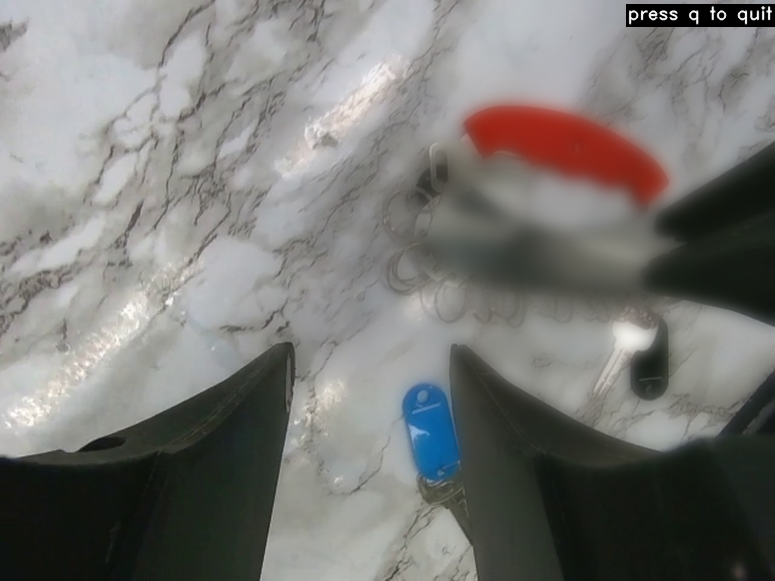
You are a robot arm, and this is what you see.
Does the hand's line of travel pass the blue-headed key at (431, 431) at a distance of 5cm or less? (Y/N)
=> N
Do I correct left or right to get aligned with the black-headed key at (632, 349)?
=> Right, as far as I can tell.
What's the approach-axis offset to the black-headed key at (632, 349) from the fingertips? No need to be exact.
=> That'd be 6cm.
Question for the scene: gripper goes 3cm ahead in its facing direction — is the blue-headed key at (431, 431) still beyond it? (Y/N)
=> N
